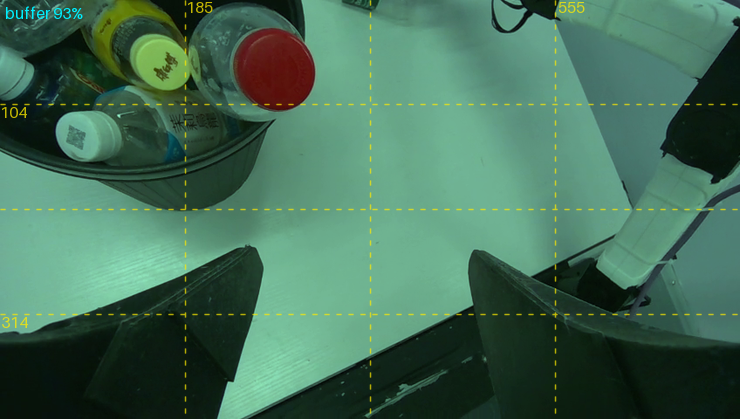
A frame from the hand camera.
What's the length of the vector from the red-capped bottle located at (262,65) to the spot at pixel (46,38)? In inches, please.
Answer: 8.2 in
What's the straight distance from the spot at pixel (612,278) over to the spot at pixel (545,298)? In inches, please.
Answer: 21.5 in
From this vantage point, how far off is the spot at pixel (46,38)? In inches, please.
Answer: 9.6 in
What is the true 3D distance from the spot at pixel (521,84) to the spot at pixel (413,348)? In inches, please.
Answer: 20.5 in
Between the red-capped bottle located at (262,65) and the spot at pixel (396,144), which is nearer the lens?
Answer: The red-capped bottle located at (262,65)
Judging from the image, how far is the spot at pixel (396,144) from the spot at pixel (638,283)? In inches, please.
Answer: 15.7 in
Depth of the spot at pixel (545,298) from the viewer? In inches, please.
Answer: 3.6 in
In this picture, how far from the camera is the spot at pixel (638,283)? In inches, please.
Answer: 20.5 in
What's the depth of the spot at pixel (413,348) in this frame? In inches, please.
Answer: 21.8 in
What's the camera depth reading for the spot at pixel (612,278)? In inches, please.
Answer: 21.3 in
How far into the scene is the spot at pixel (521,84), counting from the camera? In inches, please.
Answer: 28.1 in
